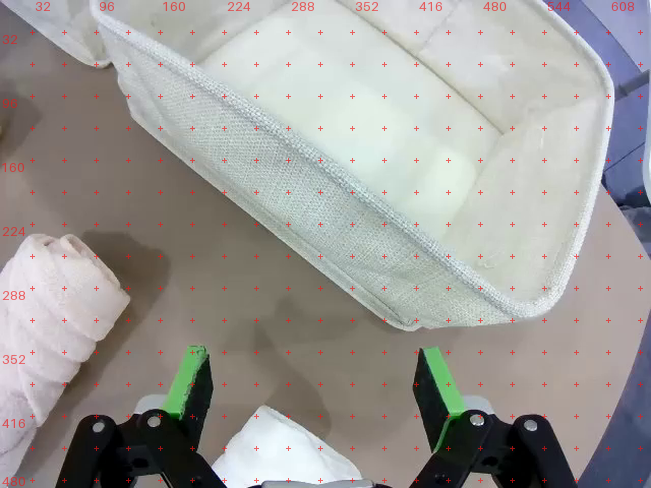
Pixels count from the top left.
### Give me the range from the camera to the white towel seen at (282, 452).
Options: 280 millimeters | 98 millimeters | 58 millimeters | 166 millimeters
166 millimeters

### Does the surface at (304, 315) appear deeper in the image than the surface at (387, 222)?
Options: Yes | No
Yes

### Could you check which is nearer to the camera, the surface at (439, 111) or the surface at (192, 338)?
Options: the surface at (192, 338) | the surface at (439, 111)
the surface at (192, 338)

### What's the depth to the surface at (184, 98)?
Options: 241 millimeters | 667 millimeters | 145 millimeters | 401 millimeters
145 millimeters

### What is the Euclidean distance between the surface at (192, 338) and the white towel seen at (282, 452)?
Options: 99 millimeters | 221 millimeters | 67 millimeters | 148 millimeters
99 millimeters

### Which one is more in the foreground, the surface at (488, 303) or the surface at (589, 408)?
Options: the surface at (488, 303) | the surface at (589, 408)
the surface at (488, 303)

